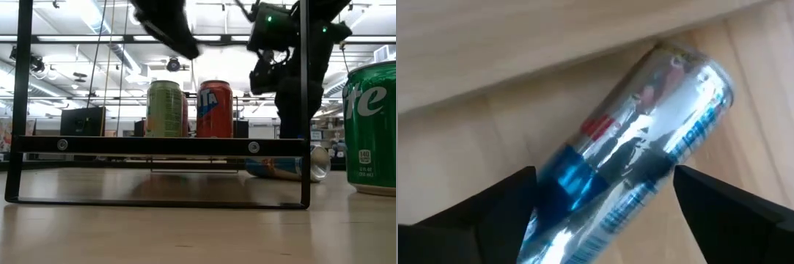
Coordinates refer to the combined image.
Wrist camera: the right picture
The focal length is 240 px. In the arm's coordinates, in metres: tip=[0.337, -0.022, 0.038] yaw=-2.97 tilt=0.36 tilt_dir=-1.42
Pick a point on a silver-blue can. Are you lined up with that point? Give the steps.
Silver-blue can: pixel (635, 139)
Spot straight below the gripper: (608, 174)
Error right in the picture ≈ 0.011 m
Error up in the picture ≈ 0.016 m
Picture right, in the arm's axes = (cos(yaw), sin(yaw)) = (cos(-2.97), sin(-2.97)) = (-0.985, -0.171)
Picture up, in the arm's axes = (-sin(yaw), cos(yaw)) = (0.171, -0.985)
Move = error right · picture right + error up · picture up = 0.011 · (-0.985, -0.171) + 0.016 · (0.171, -0.985) = (-0.008, -0.018) m
Goal = tip + move = (0.337, -0.022) + (-0.008, -0.018) = (0.329, -0.040) m
Distance to move = √((-0.008)² + (-0.018)²) = 0.01970 m
Lined up (within 0.02 m)? 0.01970 < 0.02, so yes
